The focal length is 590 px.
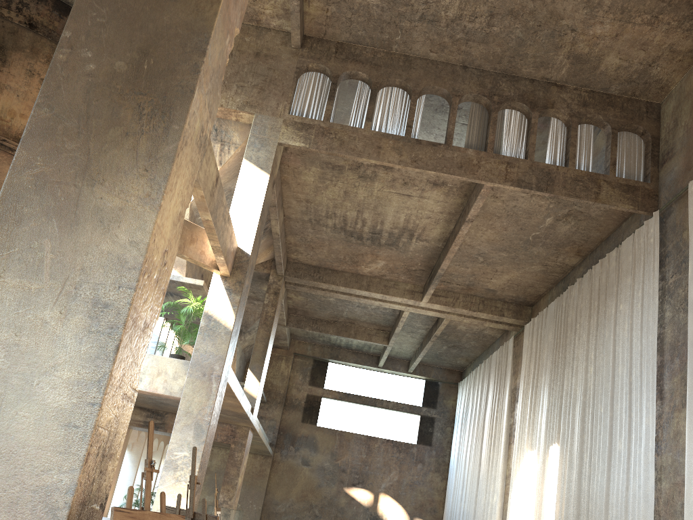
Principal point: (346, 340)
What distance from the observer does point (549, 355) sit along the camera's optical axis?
16.6 meters

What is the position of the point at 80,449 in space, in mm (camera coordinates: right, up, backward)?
(-1633, -667, -3647)

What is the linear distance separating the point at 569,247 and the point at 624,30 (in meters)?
5.30

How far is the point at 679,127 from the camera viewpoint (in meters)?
12.1

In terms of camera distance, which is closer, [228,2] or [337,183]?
[228,2]

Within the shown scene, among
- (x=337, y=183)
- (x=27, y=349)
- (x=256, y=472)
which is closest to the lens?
(x=27, y=349)

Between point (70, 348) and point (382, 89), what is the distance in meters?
11.1

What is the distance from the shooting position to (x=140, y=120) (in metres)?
4.32

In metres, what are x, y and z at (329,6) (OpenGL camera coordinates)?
(-0.34, 6.83, -12.16)

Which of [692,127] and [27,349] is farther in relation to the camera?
[692,127]

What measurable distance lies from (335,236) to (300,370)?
39.3 ft

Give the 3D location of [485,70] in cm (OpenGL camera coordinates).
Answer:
(305, 593, -1304)

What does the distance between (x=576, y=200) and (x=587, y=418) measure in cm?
482

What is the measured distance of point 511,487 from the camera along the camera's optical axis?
17.7 meters

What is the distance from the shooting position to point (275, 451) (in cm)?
2694

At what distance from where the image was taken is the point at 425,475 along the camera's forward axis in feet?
88.8

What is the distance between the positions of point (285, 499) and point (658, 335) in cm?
1872

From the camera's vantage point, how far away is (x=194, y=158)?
15.4 feet

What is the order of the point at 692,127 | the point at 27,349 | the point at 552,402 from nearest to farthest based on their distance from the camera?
the point at 27,349 < the point at 692,127 < the point at 552,402

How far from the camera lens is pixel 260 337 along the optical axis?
18574 millimetres

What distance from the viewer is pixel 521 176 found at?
12.3 m

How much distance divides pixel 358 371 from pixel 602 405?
43.9m

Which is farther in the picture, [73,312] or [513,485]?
[513,485]
